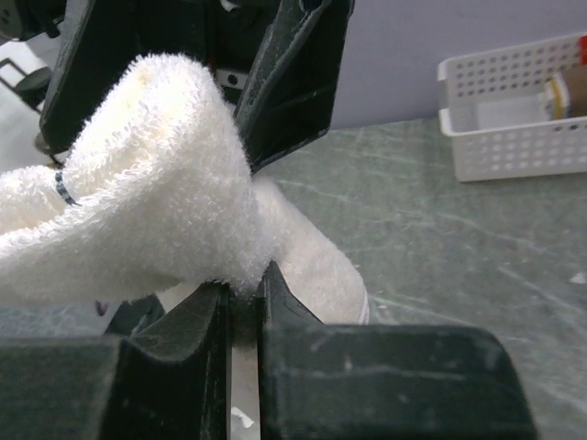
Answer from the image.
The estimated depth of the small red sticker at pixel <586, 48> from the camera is 56.6 centimetres.
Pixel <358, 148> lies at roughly 66.9 centimetres from the camera.
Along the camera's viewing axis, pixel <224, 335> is 7.5 centimetres out.
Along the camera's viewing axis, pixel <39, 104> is 245.1 centimetres out.
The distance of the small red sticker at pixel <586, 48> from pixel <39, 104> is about 282.7 centimetres.
